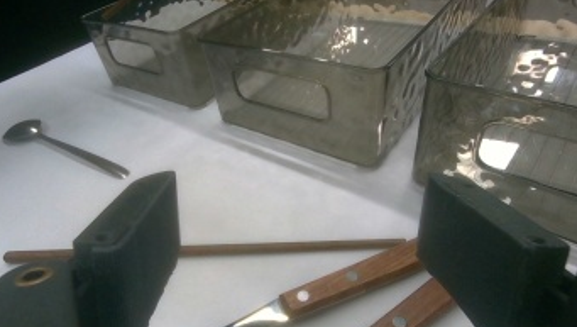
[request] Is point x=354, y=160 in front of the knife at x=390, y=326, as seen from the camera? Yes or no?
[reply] no
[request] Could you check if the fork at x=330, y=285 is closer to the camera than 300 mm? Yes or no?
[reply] yes
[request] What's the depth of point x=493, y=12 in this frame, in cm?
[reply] roughly 26.5 cm
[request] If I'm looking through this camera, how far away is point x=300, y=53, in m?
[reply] roughly 0.409 m
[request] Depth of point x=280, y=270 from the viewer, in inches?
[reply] roughly 8.1 in
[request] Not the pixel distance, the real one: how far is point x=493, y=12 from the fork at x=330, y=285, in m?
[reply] roughly 0.221 m
